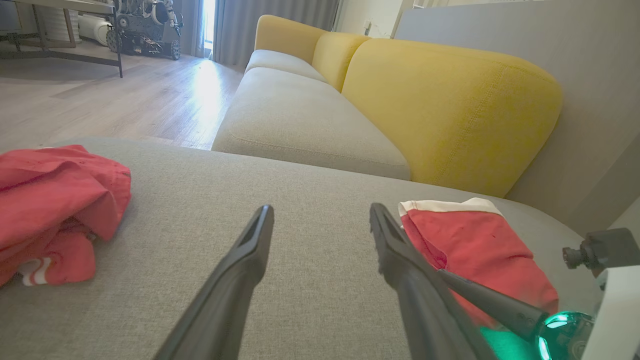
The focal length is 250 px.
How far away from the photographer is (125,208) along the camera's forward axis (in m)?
0.237

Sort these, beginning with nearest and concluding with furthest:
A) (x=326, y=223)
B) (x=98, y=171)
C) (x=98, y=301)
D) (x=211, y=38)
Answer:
(x=98, y=301)
(x=98, y=171)
(x=326, y=223)
(x=211, y=38)

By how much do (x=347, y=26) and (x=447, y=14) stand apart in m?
1.695

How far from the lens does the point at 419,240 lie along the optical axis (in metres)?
0.284

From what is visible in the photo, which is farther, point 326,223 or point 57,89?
point 57,89

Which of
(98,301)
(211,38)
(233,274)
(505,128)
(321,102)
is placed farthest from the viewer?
(211,38)

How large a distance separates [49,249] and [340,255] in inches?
9.64

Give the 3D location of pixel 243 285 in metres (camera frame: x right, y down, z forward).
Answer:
(-0.022, 0.028, 0.071)

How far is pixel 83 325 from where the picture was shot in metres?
0.160

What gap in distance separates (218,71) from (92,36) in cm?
131.9

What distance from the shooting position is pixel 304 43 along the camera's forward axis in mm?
2498

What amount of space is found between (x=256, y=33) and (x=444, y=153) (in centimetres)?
257.8

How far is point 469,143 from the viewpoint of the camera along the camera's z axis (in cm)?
64.3

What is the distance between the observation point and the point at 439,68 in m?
0.739

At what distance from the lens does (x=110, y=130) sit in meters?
1.089

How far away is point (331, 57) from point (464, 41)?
101.5 cm

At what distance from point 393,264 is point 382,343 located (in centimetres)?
16.6

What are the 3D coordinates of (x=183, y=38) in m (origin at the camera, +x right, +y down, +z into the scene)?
(-1.699, -1.900, 2.964)

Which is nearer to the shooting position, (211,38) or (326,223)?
(326,223)

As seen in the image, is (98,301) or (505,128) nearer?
(98,301)

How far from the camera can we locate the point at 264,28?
8.098 ft

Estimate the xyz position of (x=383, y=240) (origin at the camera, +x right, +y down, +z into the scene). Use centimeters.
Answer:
(2.2, 1.7, 8.5)

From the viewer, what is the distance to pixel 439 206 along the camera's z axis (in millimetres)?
300
